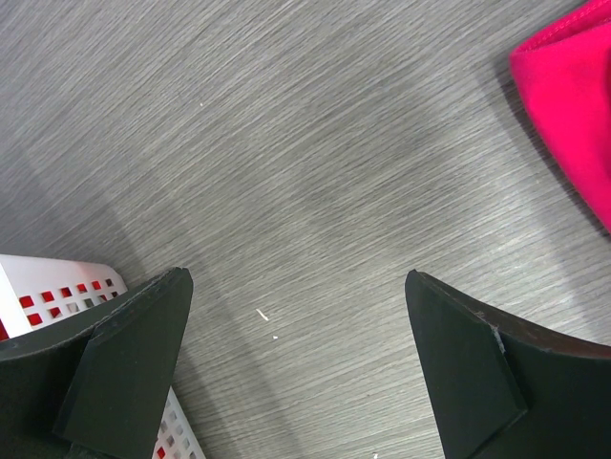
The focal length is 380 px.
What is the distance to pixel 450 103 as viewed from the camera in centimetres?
20.2

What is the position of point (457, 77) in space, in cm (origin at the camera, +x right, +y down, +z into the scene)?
(8.1, -8.2, 19.9)

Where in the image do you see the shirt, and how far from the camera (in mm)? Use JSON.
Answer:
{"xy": [576, 105], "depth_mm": 165}

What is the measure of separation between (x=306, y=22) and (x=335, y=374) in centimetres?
21.9

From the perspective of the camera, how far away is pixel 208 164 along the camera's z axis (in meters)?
0.252

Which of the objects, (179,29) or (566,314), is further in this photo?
(179,29)

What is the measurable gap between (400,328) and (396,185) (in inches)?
3.41

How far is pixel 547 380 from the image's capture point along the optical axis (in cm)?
6.4

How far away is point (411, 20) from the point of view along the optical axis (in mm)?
201

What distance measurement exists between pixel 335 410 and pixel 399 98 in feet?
0.658

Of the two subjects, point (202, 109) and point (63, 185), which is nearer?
point (202, 109)

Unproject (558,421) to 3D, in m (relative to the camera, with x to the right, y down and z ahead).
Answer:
(0.043, 0.032, 0.063)

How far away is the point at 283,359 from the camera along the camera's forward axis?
0.256 metres

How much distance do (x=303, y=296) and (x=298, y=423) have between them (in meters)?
0.092

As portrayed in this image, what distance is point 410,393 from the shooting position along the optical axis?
0.760ft

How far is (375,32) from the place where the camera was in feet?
0.682

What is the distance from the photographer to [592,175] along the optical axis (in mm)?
171

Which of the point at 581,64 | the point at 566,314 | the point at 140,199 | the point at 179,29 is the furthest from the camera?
the point at 140,199
